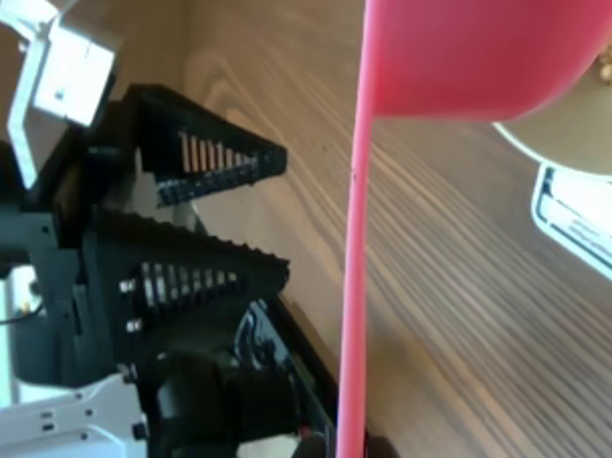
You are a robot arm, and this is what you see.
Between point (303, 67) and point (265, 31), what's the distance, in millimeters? Roughly 107 millimeters.
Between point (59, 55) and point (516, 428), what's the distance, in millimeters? Roughly 306 millimeters.
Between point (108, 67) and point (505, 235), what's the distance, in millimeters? Roughly 233 millimeters.
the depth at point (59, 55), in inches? Close to 9.6 inches.
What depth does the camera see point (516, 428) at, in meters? About 0.372 meters.
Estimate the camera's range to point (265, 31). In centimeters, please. It's roughly 68.1 centimeters from the lens.
